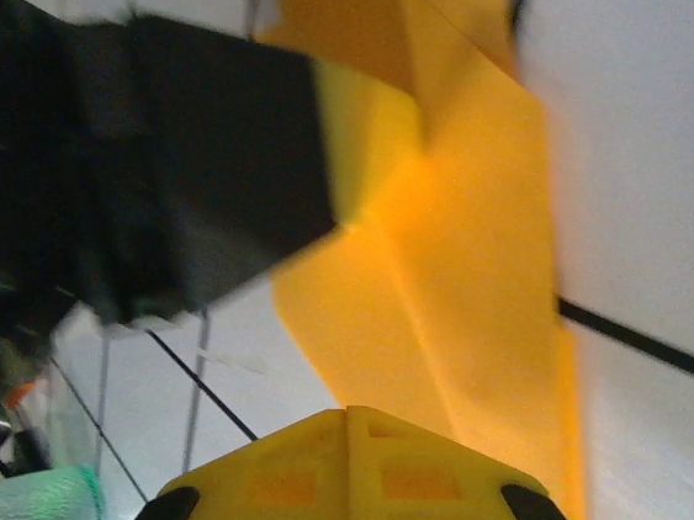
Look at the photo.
1. Compute the depth of the paper at pixel (x=470, y=275) in camera coordinates. Roughly is fine. Reply in plain English.
It's about 12 cm away.
2. Check whether the distance from the camera to the spot at (x=343, y=377) exceeds 10 cm.
yes
3. Which of the two, the spot at (x=159, y=393) or the spot at (x=605, y=219), is further from the camera? Reply in plain English.
That would be the spot at (x=159, y=393).
4. closer to camera: the spot at (x=634, y=102) or the spot at (x=454, y=296)? Reply in plain English.
The spot at (x=634, y=102), I think.
5. What depth would a depth sensor at the camera report for the spot at (x=133, y=313)? Roughly is fine. Reply in plain English.
The depth is 10 cm.
